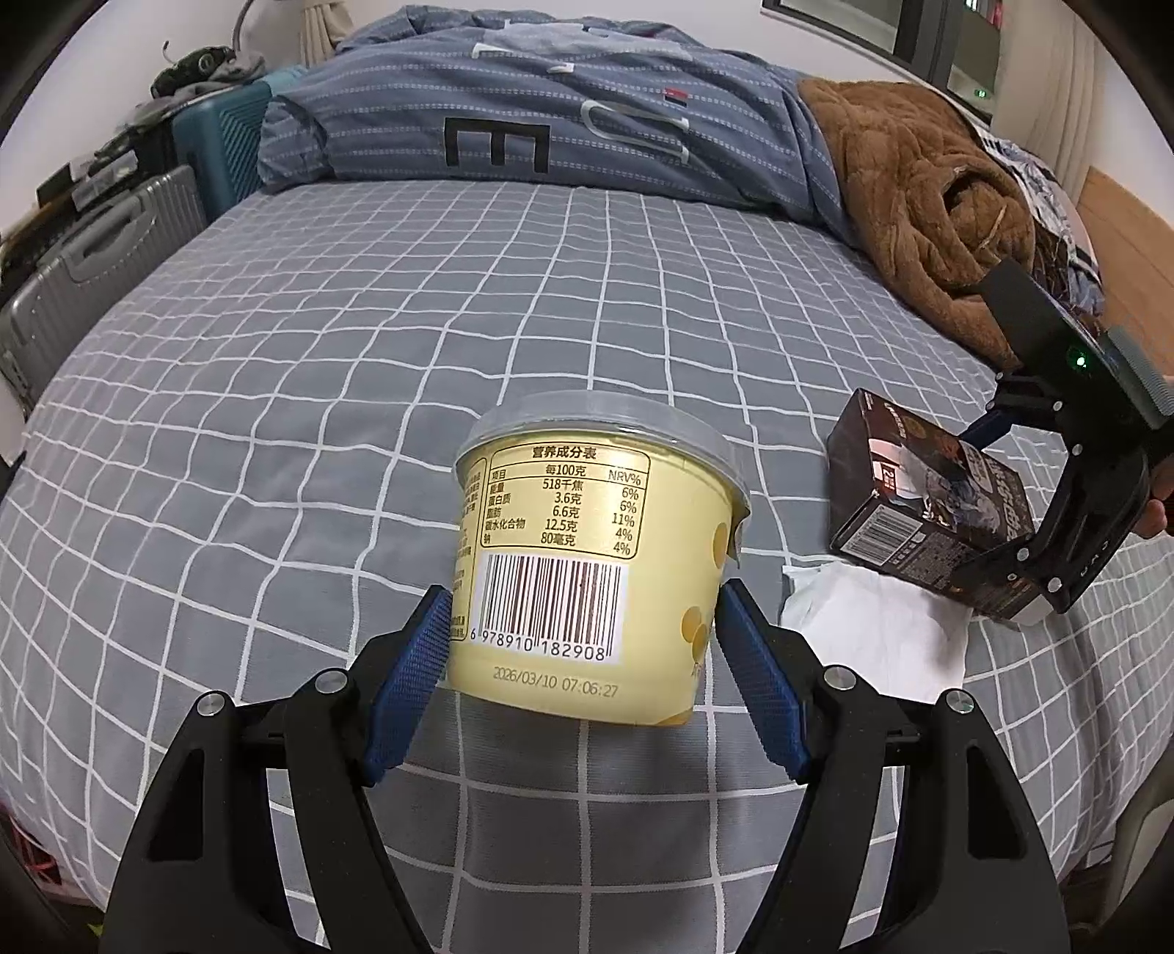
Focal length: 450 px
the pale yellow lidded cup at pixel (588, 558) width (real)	6.2cm
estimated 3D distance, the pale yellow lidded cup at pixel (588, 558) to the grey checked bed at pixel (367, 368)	23.1cm
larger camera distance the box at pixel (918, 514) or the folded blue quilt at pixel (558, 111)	The folded blue quilt
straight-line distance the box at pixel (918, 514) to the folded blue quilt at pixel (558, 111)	63.6cm
